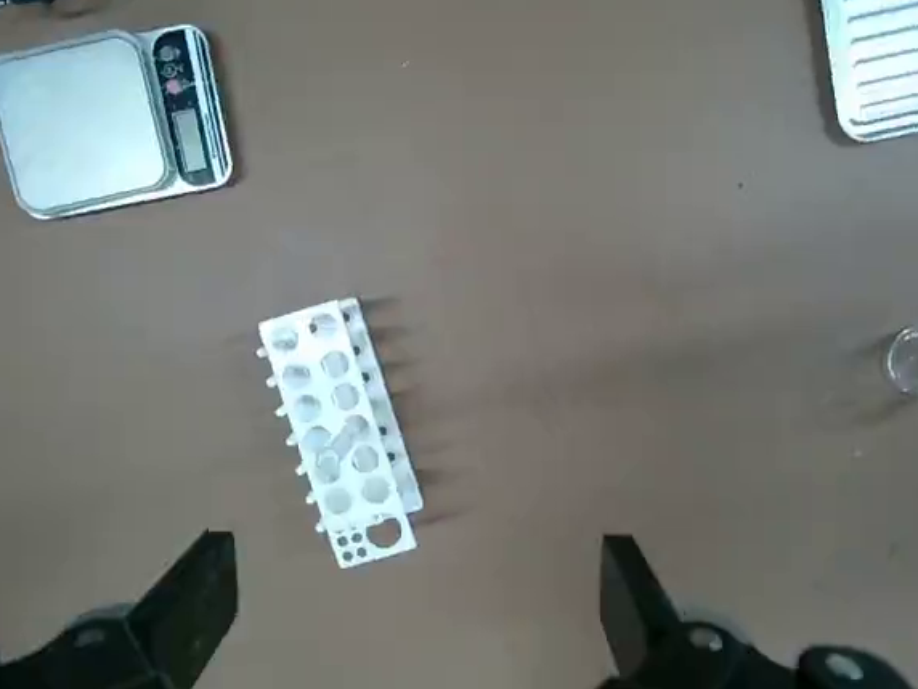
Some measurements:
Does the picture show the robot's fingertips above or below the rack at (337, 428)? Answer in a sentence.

In the picture, the robot's fingertips are below the rack at (337, 428).

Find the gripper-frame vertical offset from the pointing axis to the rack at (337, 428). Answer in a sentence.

The up/down offset of the rack at (337, 428) from the tool axis, in the gripper's own frame, is 6.9 cm down.

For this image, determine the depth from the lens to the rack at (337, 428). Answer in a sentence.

The rack at (337, 428) sits 52.5 cm from the camera.

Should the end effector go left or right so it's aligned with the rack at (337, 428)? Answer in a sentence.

To reach the rack at (337, 428), the hand has to go left.

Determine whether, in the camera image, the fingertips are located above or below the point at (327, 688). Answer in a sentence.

In the camera image, the fingertips are above the point at (327, 688).

